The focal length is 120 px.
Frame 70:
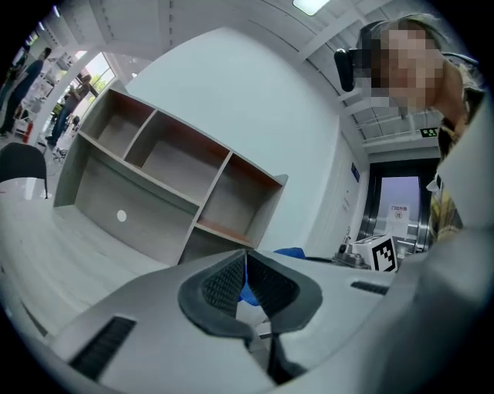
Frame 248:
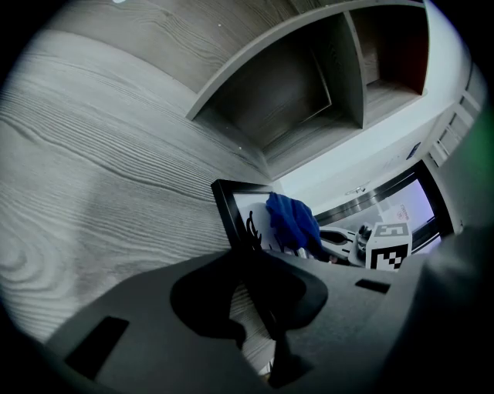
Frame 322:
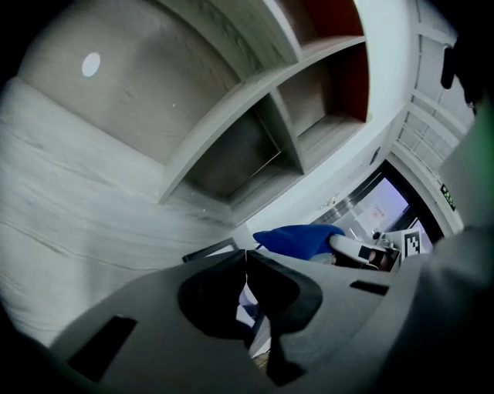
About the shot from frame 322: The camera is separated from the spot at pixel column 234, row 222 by 390 millimetres.
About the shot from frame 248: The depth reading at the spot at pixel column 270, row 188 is 226 millimetres.
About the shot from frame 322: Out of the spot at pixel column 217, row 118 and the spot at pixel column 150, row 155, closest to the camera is the spot at pixel column 217, row 118.
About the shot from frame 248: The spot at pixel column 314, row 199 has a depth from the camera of 918 millimetres.
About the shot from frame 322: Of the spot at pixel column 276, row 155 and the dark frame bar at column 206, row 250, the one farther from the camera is the spot at pixel column 276, row 155.
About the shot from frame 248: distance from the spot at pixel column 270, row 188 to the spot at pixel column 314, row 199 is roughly 874 millimetres
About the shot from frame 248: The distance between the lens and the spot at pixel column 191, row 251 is 77 millimetres.
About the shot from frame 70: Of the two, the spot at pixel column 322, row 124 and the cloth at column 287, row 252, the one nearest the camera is the cloth at column 287, row 252.
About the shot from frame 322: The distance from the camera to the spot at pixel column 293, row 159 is 304 millimetres.
